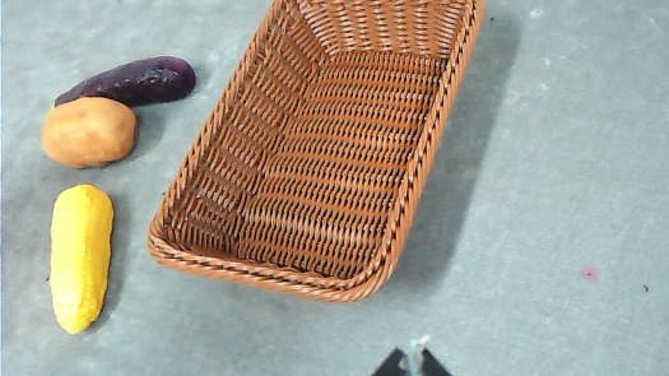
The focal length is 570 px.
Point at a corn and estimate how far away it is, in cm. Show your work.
Location: (80, 259)
Opposite edges: (74, 333), (85, 184)
Apparent size = √((85 - 74)² + (333 - 184)²) = 149 px
Physical size ≈ 12.6 cm
Depth = focal length · physical size / apparent size = 570 · 12.6 / 149 = 48.2 cm
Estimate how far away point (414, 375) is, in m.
0.11
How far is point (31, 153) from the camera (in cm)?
57.7
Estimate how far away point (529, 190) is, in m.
0.43
